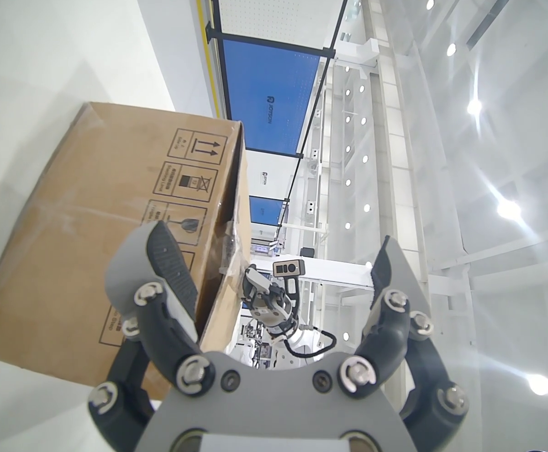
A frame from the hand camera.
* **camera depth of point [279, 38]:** 189cm
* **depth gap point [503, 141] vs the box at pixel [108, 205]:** 334cm
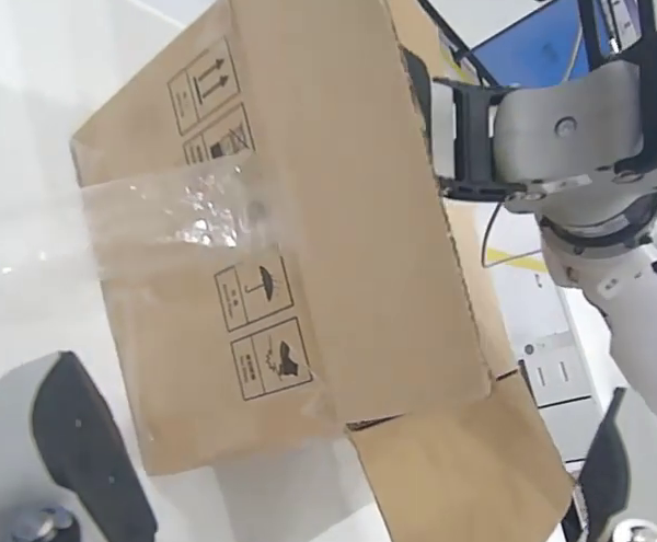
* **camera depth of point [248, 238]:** 26cm
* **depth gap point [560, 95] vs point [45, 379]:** 12cm
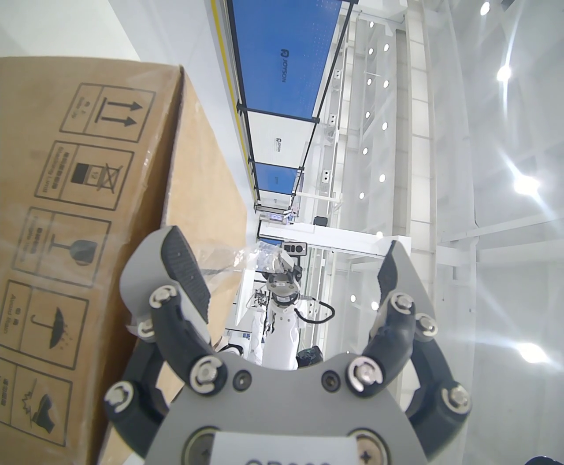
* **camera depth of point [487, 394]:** 328cm
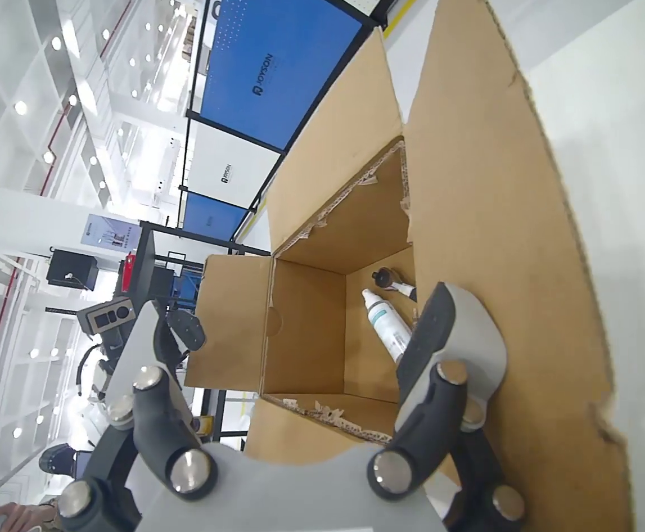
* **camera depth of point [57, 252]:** 253cm
